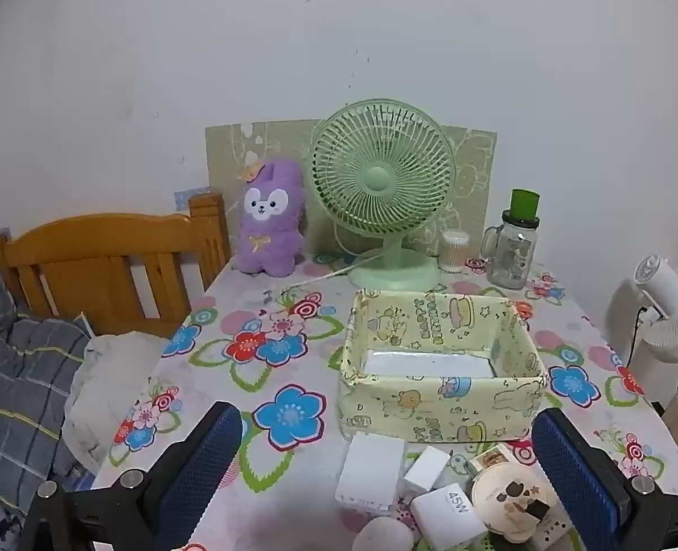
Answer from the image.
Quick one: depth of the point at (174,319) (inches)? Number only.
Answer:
33.2
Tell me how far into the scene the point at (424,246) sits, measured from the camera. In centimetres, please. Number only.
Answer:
74.5
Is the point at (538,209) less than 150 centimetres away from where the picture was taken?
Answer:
Yes
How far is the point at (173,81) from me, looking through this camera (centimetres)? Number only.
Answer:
60.9
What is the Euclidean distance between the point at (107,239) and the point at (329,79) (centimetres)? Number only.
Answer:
63.7
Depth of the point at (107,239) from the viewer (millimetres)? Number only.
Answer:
742
